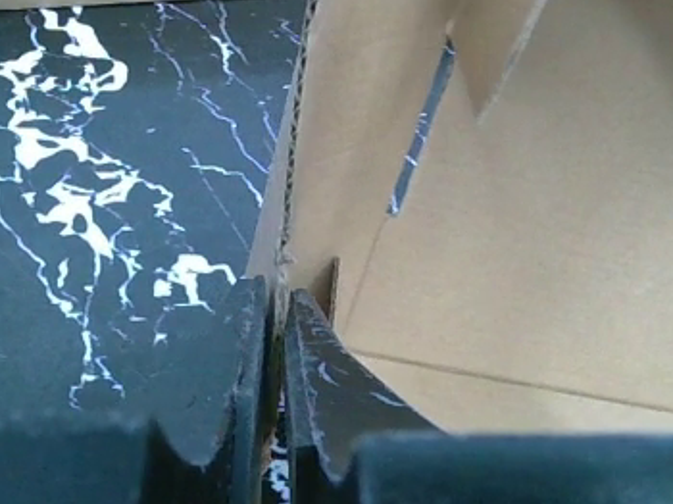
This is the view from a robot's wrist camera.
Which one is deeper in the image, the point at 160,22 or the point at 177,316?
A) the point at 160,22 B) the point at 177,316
A) the point at 160,22
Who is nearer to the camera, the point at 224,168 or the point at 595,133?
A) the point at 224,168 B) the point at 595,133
B) the point at 595,133
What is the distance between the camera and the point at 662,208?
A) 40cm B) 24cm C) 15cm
B) 24cm
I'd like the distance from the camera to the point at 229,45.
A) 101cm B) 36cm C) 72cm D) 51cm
B) 36cm
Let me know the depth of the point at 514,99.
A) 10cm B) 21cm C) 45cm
B) 21cm
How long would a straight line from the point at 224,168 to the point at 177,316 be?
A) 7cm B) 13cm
A) 7cm
